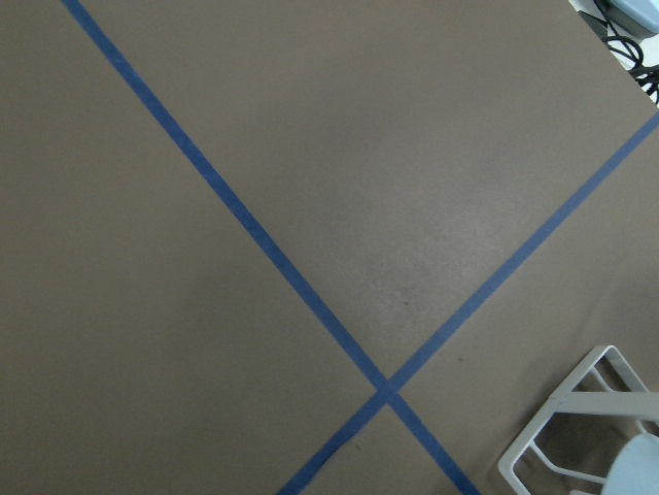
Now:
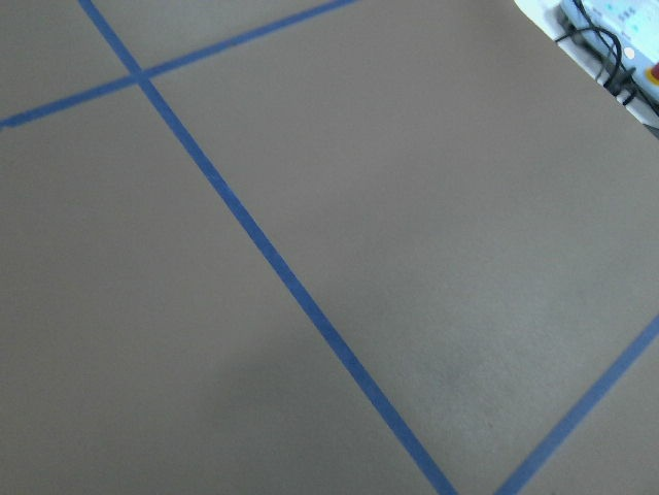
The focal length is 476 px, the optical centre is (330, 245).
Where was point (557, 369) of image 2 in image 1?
[471, 251]
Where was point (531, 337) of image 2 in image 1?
[449, 222]
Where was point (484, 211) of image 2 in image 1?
[410, 99]
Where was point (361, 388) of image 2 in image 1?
[283, 274]
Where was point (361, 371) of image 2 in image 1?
[283, 259]
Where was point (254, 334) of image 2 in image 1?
[172, 226]
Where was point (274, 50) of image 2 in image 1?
out of view
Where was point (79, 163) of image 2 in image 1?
out of view
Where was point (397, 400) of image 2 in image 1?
[318, 284]
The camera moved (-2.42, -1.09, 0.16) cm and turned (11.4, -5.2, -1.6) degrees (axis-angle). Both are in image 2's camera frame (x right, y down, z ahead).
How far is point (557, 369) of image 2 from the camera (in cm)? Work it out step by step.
Same point in image 1: (471, 251)
Lens distortion: small
Corrected for the turn = (471, 251) rotated by (-11.4, 5.2, 1.6) degrees = (522, 354)
Shift in x = 522 − 557 = -35 px
Pixels from centre = 522 − 330 = 192 px
Depth = (focal length × move right − pixels from centre × move ahead) ÷ shift = (476 × (-2.42) − 192 × 0.16) ÷ (-35) = (-1151.92 − 30.72) ÷ (-35) = -1182.64 ÷ (-35) = 33.8 cm
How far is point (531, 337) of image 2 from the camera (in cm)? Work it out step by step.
Same point in image 1: (449, 222)
Lens distortion: small
Corrected for the turn = (449, 222) rotated by (-11.4, 5.2, 1.6) degrees = (497, 322)
Shift in x = 497 − 531 = -34 px
Pixels from centre = 497 − 330 = 167 px
Depth = (focal length × move right − pixels from centre × move ahead) ÷ shift = (476 × (-2.42) − 167 × 0.16) ÷ (-34) = (-1151.92 − 26.72) ÷ (-34) = -1178.64 ÷ (-34) = 34.7 cm
